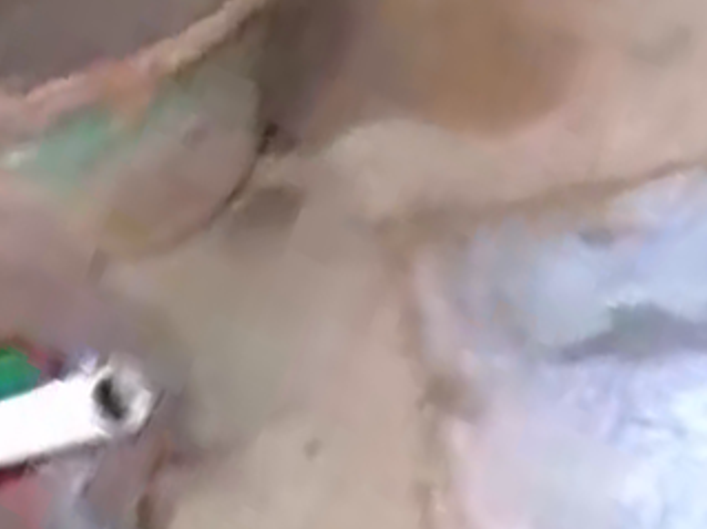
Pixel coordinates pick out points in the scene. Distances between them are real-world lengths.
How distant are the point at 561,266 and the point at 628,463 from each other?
0.431 ft

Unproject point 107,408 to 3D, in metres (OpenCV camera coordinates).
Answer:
(-0.091, 0.053, 0.645)

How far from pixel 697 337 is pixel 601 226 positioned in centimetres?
8.6

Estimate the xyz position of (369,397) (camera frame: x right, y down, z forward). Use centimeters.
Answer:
(0.8, 6.5, 85.0)

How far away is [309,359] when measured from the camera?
2.877 ft

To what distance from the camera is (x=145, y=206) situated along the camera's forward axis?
936 millimetres

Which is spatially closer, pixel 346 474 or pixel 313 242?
pixel 346 474

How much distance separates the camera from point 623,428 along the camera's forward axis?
81.3 cm

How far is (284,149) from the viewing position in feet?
3.464

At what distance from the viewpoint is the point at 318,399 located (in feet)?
2.807

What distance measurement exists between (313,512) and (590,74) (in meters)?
0.399

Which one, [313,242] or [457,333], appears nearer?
[457,333]

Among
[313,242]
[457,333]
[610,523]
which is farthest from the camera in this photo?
[313,242]

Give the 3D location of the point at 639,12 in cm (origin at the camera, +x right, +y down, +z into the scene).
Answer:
(17.8, -15.8, 107.3)

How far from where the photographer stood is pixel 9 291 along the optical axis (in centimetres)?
87.7

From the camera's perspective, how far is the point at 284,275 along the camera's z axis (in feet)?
3.172

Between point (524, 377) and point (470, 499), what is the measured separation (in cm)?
7.3

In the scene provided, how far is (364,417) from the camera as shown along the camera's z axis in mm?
842

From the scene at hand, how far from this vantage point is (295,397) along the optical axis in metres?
0.861

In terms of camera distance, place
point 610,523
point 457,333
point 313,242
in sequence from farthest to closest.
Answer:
point 313,242 → point 457,333 → point 610,523

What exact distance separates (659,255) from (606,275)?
3.1 cm

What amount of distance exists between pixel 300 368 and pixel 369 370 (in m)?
0.035

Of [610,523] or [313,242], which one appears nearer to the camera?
[610,523]
